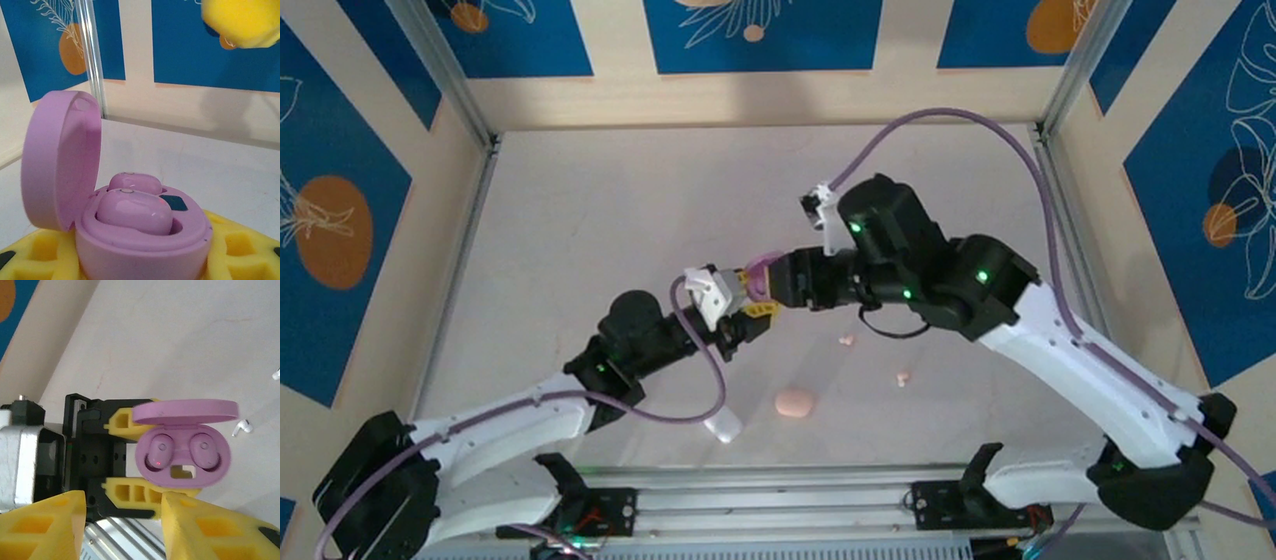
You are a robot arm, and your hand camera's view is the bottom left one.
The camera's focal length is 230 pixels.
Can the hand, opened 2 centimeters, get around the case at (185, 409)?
no
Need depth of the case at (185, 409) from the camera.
About 114 millimeters.
